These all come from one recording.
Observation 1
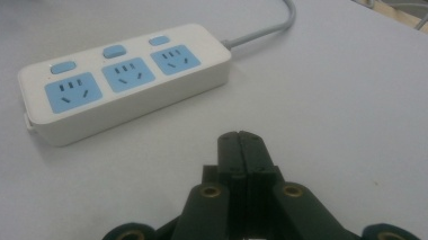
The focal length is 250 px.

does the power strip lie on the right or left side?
left
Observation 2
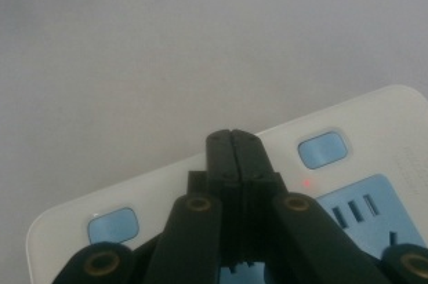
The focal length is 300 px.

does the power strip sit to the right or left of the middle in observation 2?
right
